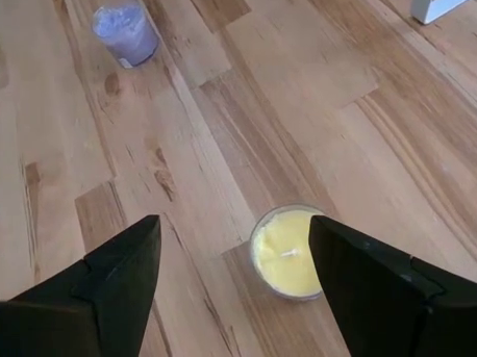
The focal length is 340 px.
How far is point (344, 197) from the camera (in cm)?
22.6
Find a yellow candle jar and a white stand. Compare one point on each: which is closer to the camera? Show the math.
Yellow candle jar: at (282, 261), depth ≈ 18.8 cm
White stand: at (428, 8), depth ≈ 24.5 cm
Compare the depths: 18.8 < 24.5
Answer: yellow candle jar
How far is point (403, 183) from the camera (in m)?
0.218
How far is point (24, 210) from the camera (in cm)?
30.6
